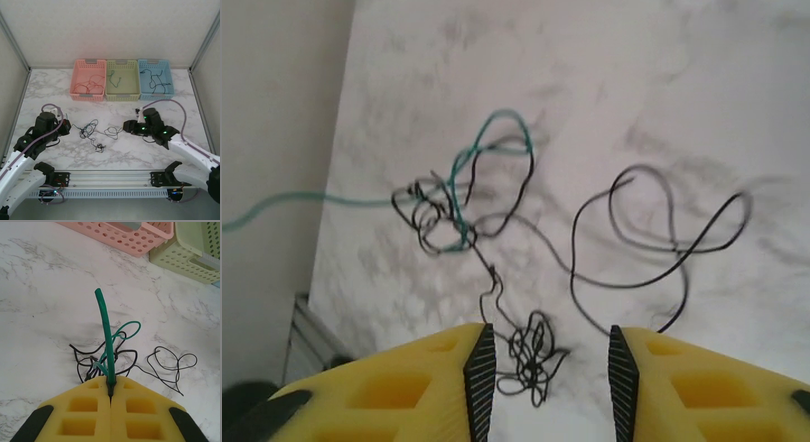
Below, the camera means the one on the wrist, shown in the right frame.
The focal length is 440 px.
<question>In this image, how far are the gripper's fingertips from the small black knot at <528, 347> (centimetres)? Leave out the unit.</question>
<answer>22.2</answer>
